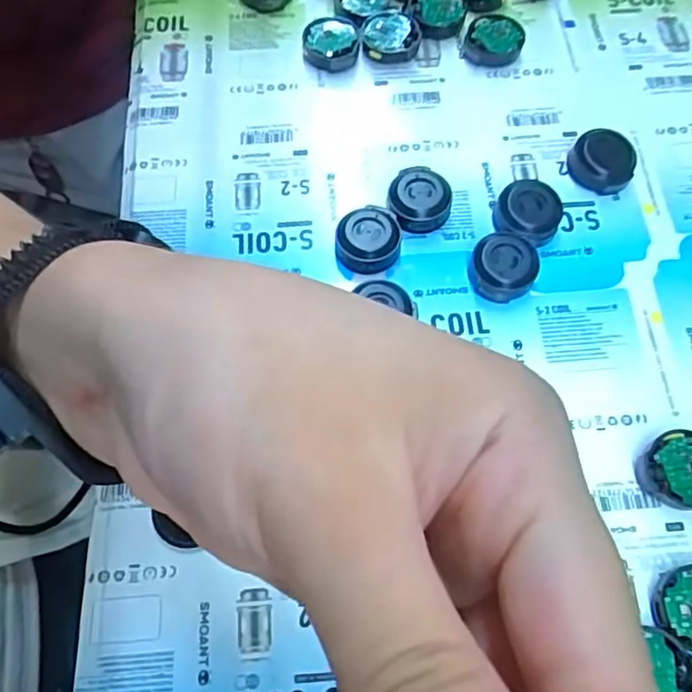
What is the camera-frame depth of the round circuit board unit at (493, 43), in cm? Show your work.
Edges: (463, 40), (525, 40)
Physical size across the line of sight ~ 3.3 cm
Apparent size = 525 - 463 = 62 px
Focal length ~ 640 px
Distance = focal length * physical size / apparent size = 640 * 3.3 / 62 = 34.1 cm
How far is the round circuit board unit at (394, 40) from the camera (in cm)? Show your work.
Edges: (361, 37), (421, 37)
Physical size across the line of sight ~ 3.2 cm
Apparent size = 421 - 361 = 60 px
Distance = focal length * physical size / apparent size = 640 * 3.2 / 60 = 34.1 cm
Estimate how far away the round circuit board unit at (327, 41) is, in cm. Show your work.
Edges: (302, 44), (360, 44)
Physical size across the line of sight ~ 3.1 cm
Apparent size = 360 - 302 = 58 px
Distance = focal length * physical size / apparent size = 640 * 3.1 / 58 = 34.2 cm
